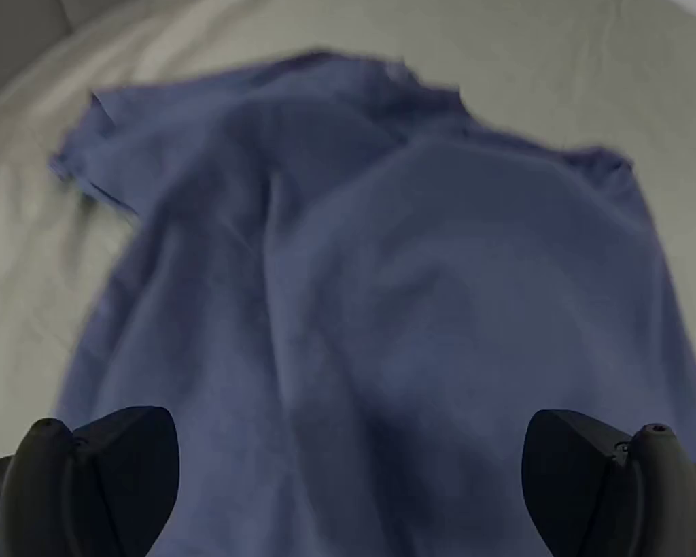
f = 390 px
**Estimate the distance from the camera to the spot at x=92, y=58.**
Somewhere near 275 mm.

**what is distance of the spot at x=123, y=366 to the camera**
Depth: 148 mm.

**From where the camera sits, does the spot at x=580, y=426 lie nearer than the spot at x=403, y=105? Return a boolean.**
True

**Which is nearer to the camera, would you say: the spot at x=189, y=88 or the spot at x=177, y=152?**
That's the spot at x=177, y=152.

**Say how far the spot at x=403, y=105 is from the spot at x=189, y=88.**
Roughly 136 mm in a straight line.

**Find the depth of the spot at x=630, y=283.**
Around 173 mm.

